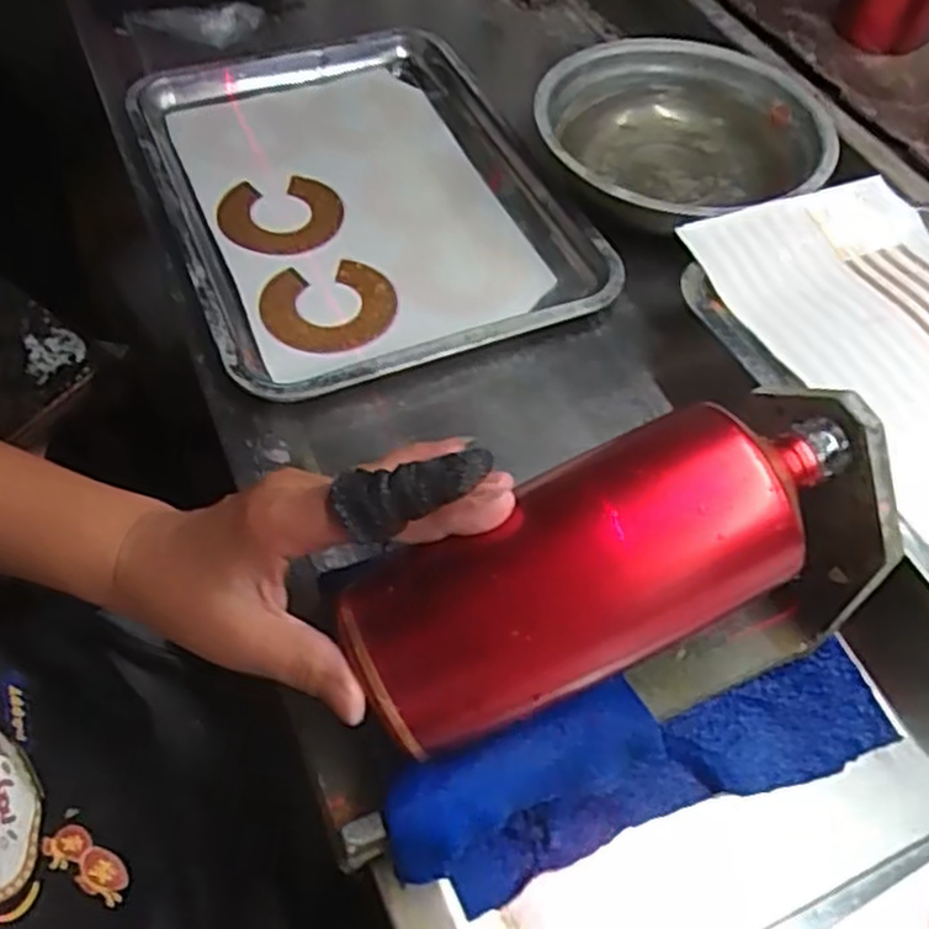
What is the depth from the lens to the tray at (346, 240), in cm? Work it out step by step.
Edge pixels: (224, 371), (618, 255)
Physical size parallel to the image plane ≈ 29.2 cm
Size in the image = √((618 - 224)² + (371 - 255)²) = 411 px
Focal length ≈ 850 px
Distance = focal length × physical size / size in the image = 850 × 29.2 / 411 = 60.4 cm
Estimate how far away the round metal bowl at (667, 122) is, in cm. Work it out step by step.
Edge pixels: (538, 130), (837, 132)
Physical size parallel to the image plane ≈ 21.1 cm
Size in the image = √((837 - 538)² + (132 - 130)²) = 299 px
Distance = focal length × physical size / size in the image = 850 × 21.1 / 299 = 60.0 cm
